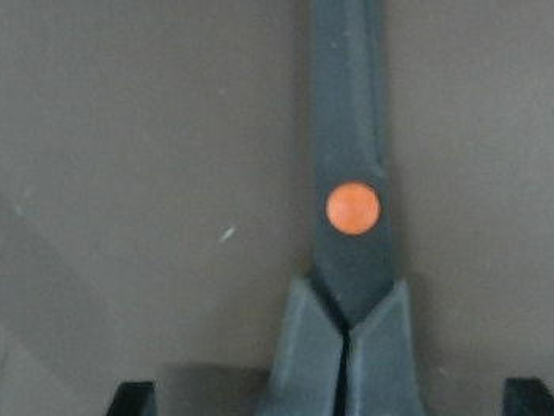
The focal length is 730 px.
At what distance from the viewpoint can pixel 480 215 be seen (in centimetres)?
14.8

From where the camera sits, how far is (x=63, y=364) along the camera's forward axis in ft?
0.492

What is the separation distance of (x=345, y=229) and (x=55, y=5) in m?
0.070

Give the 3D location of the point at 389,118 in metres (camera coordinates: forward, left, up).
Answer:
(0.144, -0.022, 0.018)

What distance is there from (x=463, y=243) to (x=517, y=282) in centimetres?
1.4

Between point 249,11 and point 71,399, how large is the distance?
3.41 inches

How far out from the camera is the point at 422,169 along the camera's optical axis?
14.6 centimetres

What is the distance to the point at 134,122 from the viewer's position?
0.142 m

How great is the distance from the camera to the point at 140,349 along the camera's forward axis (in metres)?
0.150

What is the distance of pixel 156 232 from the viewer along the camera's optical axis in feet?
0.479

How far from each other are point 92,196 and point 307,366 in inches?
2.13

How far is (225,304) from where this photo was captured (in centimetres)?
14.9

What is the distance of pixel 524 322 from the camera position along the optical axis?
15.1 centimetres

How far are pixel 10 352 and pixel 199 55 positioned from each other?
7.1 cm

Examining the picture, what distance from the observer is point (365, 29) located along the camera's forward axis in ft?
0.459

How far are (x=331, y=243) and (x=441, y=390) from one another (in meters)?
0.040

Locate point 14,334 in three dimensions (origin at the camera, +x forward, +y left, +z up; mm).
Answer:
(148, 53, -26)

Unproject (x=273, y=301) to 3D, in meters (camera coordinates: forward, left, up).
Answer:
(0.149, 0.001, -0.019)
